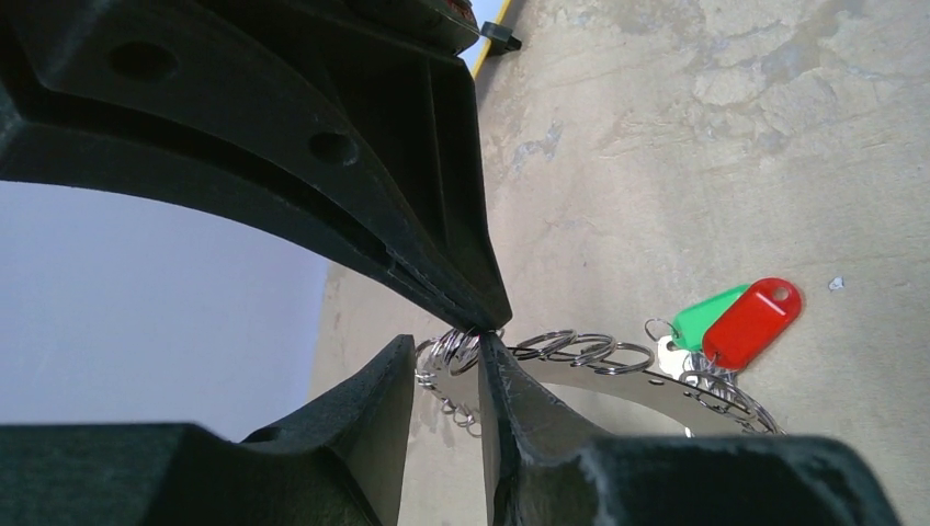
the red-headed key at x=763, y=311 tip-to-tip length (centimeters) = 4.8
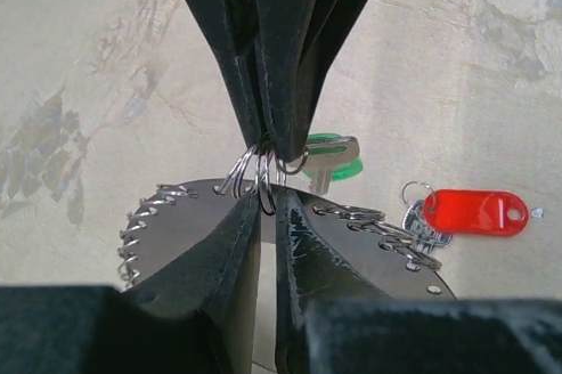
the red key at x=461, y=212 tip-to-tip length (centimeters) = 4.9
